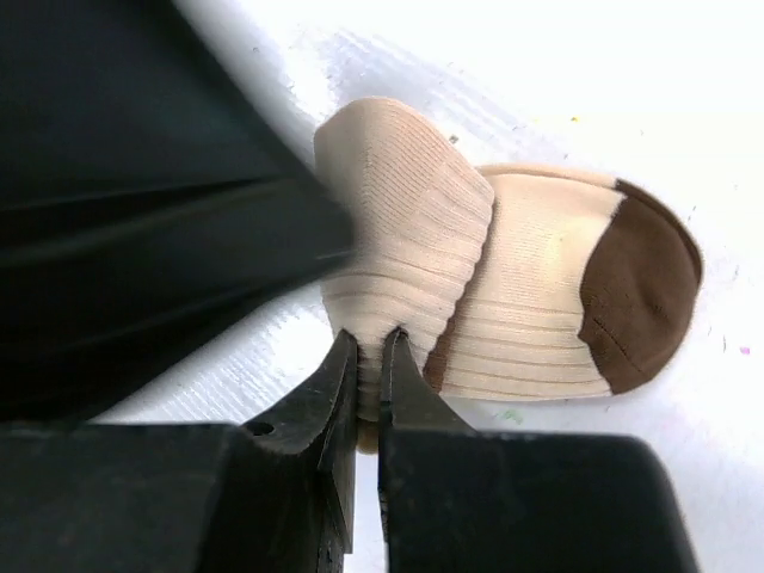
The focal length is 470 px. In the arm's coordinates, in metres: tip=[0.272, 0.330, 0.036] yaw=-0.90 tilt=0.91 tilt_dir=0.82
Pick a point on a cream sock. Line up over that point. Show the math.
Cream sock: at (418, 202)
Going straight down, the gripper lands at: (391, 335)
Gap right in the image ~ 0.015 m
Gap up in the image ~ 0.042 m
Image right, in the arm's axes = (cos(yaw), sin(yaw)) = (cos(-0.90), sin(-0.90)) = (0.622, -0.783)
Image up, in the arm's axes = (-sin(yaw), cos(yaw)) = (0.783, 0.622)
Move = gap right * image right + gap up * image up = 0.015 * (0.622, -0.783) + 0.042 * (0.783, 0.622) = (0.042, 0.014) m
New position = tip + move = (0.272, 0.330) + (0.042, 0.014) = (0.314, 0.344) m
Length of the move = sqrt(0.042**2 + 0.014**2) = 0.044 m
Lined up before moving (within 0.02 m)? 0.044 >= 0.02, so no
